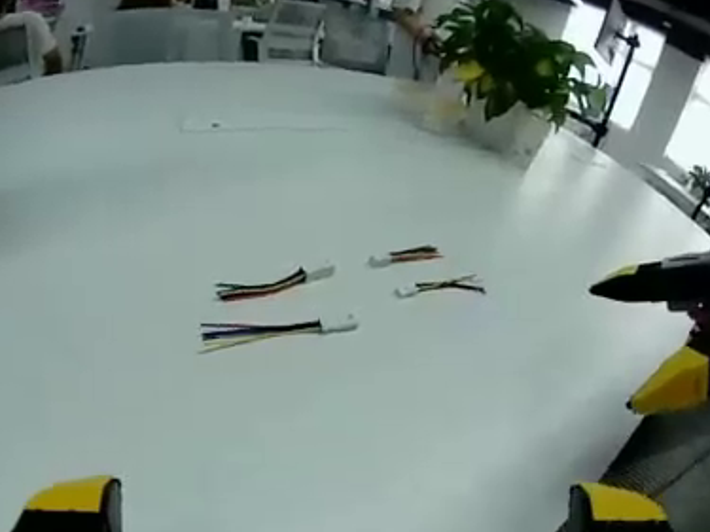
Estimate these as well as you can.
Of the white table located at (127, 173) and the leafy potted plant located at (517, 69), the one farther from the camera is the leafy potted plant.
Of pixel (521, 531) and pixel (220, 305), the one farther from the camera is pixel (220, 305).
Of pixel (298, 233) and pixel (570, 205), the one farther from the camera is pixel (570, 205).
Of pixel (65, 74) and pixel (478, 230), the one farther from the camera is pixel (65, 74).
The distance from the camera to pixel (25, 173) is 13 in.
The direct distance between the leafy potted plant located at (517, 69) and the white table located at (127, 173) works out to 28 in.
